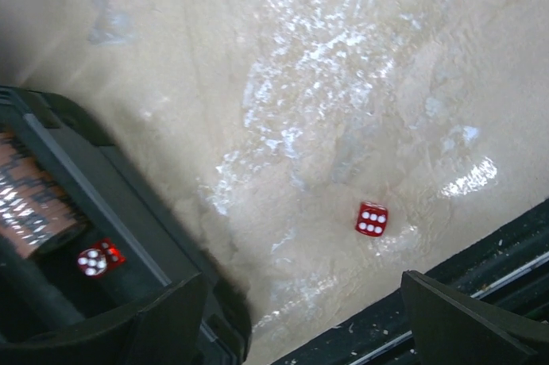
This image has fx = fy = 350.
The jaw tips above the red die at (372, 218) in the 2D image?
No.

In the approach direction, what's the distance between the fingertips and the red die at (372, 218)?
6 cm ahead.

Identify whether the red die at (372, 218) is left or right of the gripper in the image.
Hmm, right.

